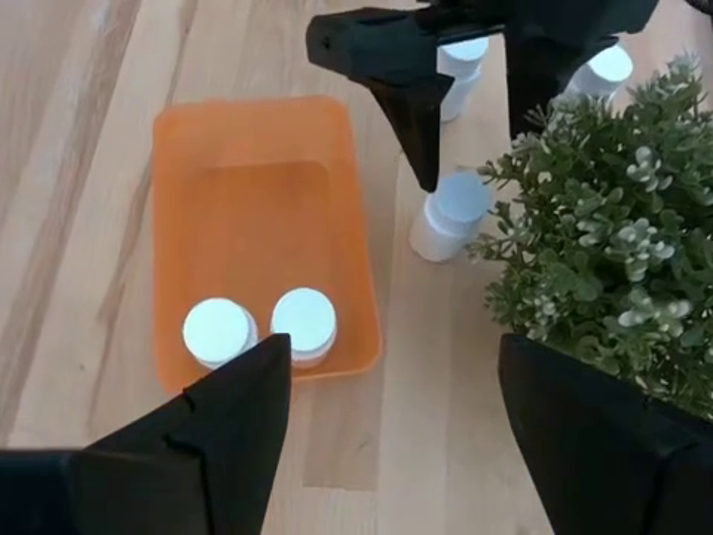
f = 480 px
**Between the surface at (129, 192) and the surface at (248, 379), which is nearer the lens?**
the surface at (248, 379)

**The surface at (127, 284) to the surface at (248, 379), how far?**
about 0.293 metres

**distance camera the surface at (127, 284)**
about 0.334 metres

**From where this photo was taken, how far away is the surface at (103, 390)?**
about 0.310 metres

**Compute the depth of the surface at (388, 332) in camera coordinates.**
about 0.344 metres

